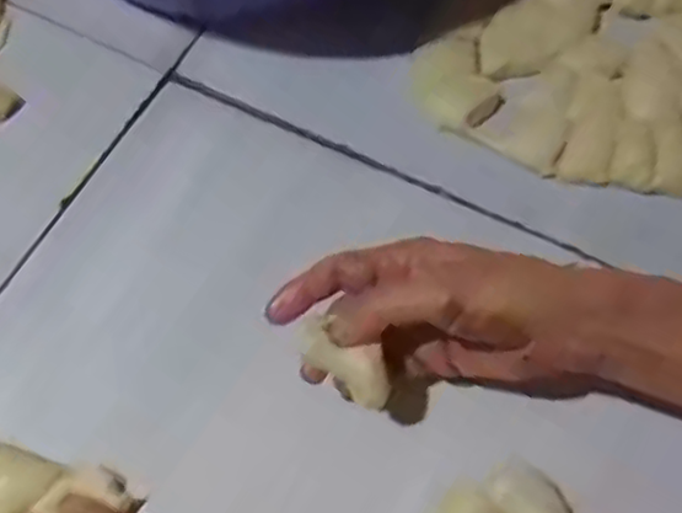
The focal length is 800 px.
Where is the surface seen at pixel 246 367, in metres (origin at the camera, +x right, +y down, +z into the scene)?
(-0.068, 0.079, 0.575)

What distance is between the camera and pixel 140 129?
1.811ft

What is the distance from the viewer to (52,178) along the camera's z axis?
21.06 inches

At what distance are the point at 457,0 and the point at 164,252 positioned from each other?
28.1 centimetres

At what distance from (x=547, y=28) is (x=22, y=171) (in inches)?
14.77

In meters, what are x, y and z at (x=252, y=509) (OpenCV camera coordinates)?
(-0.062, 0.176, 0.558)

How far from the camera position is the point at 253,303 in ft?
1.880

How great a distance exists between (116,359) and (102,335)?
20 mm

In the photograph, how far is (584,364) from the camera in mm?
392

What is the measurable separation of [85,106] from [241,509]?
29.9cm

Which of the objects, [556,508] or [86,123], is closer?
[556,508]

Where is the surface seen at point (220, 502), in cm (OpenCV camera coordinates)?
(-8.3, 17.0, 55.6)

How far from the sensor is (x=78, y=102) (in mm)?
546

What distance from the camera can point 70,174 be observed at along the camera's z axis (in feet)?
1.768

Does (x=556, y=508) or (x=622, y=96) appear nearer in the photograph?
(x=556, y=508)

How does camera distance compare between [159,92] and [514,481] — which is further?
[159,92]

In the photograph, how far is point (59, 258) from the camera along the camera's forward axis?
22.06 inches

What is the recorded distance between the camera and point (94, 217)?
1.842ft

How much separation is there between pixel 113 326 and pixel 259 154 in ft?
0.529

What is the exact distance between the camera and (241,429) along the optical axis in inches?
22.47

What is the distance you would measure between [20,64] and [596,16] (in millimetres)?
411
